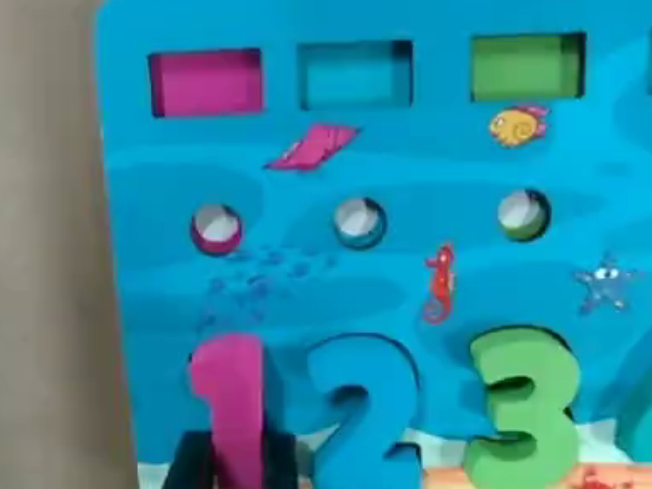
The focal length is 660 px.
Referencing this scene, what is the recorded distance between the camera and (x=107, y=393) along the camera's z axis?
16.3 cm

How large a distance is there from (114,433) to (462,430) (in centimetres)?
8.8

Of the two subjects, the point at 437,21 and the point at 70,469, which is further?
the point at 70,469

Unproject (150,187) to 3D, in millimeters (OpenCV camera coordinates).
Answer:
(-40, -13, 147)

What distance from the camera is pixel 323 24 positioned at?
14.3 cm

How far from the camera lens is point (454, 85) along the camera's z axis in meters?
0.15

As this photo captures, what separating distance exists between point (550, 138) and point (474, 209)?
0.02 meters

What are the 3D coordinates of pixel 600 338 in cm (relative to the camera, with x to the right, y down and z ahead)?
(6.4, 2.2, 15.9)

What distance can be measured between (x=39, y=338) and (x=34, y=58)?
0.223ft

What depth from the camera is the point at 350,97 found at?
14.9cm

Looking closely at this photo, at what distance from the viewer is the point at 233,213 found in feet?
0.49

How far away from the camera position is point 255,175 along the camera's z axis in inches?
5.83

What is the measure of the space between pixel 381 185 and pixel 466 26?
0.04 metres

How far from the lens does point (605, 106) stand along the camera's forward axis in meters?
0.15

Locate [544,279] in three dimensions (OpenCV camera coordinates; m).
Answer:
(0.050, 0.008, 0.156)

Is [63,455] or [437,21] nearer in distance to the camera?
[437,21]

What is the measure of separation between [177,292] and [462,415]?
7.4 centimetres

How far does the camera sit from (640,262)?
157 mm

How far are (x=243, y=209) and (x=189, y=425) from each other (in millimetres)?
55

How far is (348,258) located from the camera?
153 mm
